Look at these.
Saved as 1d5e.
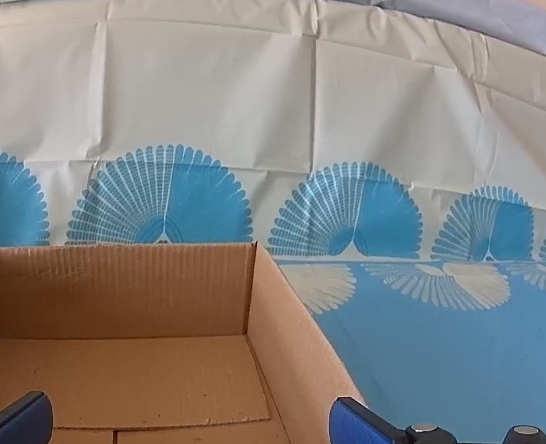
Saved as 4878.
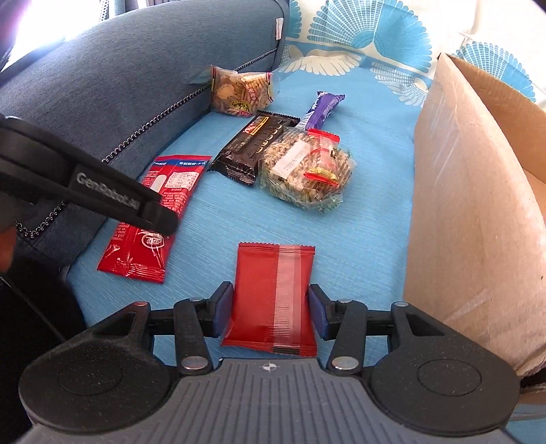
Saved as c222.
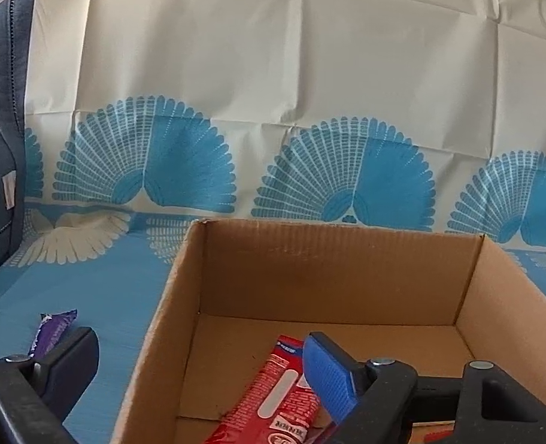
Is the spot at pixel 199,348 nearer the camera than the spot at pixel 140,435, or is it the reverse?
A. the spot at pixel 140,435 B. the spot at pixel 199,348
A

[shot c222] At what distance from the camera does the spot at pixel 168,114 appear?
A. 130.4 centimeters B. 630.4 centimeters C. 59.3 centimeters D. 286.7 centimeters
C

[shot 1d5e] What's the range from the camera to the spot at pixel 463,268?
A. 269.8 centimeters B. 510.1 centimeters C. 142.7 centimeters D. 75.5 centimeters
D

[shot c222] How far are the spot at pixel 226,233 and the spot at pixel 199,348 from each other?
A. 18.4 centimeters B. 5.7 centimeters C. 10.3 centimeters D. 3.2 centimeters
C

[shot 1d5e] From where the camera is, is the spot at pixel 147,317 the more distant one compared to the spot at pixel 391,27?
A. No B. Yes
A

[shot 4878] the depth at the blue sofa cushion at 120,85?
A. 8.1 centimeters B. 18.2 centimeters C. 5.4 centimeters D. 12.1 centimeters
B

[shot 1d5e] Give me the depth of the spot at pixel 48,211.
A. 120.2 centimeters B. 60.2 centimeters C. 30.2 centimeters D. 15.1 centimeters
B

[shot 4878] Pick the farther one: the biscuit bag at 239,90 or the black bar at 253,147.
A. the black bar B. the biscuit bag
B

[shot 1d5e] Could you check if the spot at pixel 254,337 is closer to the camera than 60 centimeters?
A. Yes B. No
A

